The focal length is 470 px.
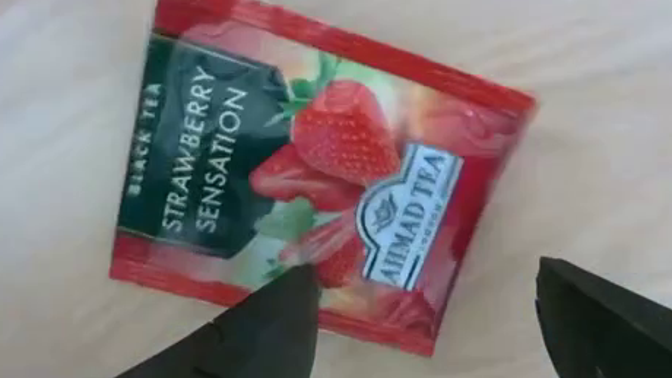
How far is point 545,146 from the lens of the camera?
104 mm

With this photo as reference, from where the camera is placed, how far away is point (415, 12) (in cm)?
9.8

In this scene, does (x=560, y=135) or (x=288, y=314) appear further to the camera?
(x=560, y=135)

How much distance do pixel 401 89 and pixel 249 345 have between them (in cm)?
5.5

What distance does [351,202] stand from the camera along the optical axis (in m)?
0.099

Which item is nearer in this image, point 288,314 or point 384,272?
point 288,314

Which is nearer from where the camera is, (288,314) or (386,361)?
(288,314)

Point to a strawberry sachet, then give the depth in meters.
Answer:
[311,161], 0.097 meters

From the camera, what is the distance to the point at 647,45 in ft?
0.332

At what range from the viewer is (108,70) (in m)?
0.097

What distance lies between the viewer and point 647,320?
2.62 inches

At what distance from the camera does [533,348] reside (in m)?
0.112

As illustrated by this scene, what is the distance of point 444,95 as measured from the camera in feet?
0.308

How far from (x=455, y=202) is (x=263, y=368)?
0.052m

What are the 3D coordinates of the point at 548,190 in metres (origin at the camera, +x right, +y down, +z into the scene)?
(0.049, 0.000, 0.105)

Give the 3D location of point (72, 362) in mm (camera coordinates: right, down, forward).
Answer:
(-56, 37, 106)

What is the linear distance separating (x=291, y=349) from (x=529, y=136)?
68 millimetres

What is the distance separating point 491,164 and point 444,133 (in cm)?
1.2
